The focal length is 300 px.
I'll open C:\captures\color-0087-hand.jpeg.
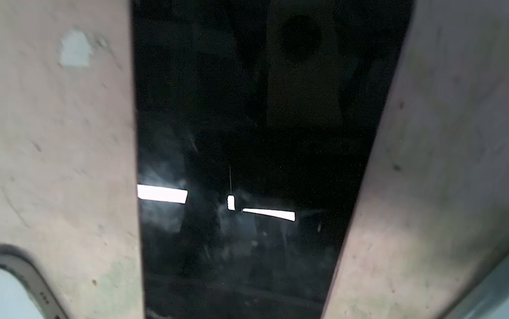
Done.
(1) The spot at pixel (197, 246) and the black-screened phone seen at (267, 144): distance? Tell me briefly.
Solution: It comes to 4.7 cm.
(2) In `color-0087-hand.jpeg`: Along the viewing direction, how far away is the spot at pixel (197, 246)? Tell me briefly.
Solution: The spot at pixel (197, 246) sits about 11.4 cm away.
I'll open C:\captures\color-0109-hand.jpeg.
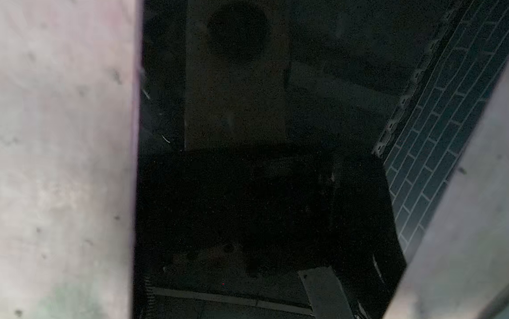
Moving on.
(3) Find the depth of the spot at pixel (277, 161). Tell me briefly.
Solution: Estimated at 7.5 cm.
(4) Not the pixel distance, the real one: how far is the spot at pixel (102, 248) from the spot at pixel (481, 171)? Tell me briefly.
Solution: Somewhere around 10.3 cm.
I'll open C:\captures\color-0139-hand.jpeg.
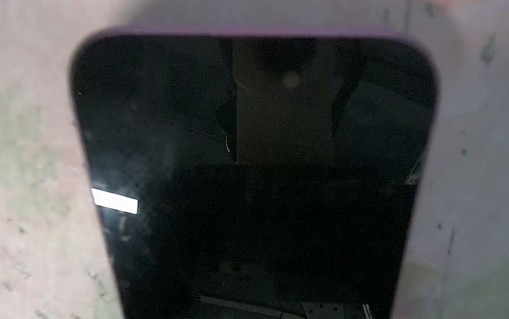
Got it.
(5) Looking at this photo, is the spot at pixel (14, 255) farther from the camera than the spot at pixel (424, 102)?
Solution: yes
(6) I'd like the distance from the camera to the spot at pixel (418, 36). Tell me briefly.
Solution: Roughly 6.2 cm from the viewpoint.
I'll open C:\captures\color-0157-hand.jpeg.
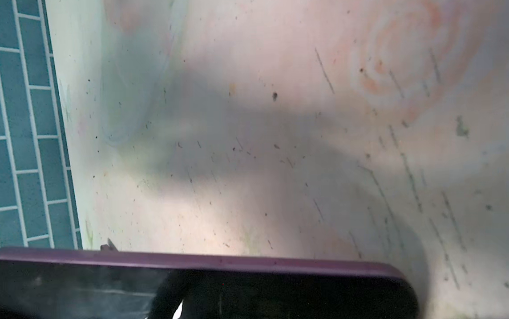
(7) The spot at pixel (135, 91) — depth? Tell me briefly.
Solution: Roughly 27.4 cm.
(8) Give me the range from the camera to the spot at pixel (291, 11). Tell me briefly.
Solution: 12.3 cm or so.
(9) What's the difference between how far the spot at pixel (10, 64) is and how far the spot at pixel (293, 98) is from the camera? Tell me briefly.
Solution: Roughly 50.2 cm.
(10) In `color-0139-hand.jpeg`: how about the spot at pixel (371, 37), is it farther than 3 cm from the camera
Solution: yes
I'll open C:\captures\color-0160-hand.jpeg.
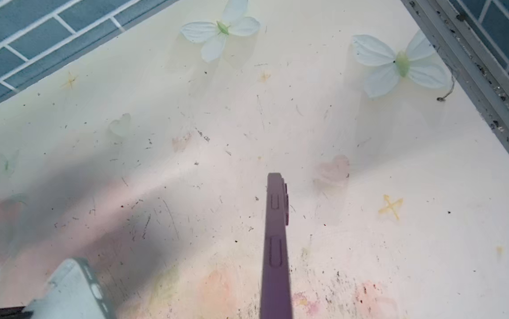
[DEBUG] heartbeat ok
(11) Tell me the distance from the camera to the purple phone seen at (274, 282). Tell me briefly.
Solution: Its depth is about 8.0 cm.
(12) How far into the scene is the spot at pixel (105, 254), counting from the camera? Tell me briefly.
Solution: The camera is 36.8 cm from the spot at pixel (105, 254).
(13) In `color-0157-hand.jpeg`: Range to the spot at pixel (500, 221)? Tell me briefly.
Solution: 7.1 cm from the camera.
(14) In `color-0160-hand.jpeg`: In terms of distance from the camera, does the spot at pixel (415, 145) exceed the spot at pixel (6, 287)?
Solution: no
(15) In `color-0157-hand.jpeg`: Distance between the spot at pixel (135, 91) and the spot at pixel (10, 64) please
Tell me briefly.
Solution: That's roughly 51.8 cm.
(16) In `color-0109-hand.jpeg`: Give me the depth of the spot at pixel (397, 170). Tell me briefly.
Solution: Estimated at 7.7 cm.
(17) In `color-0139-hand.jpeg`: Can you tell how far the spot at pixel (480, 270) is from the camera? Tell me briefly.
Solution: Estimated at 7.6 cm.
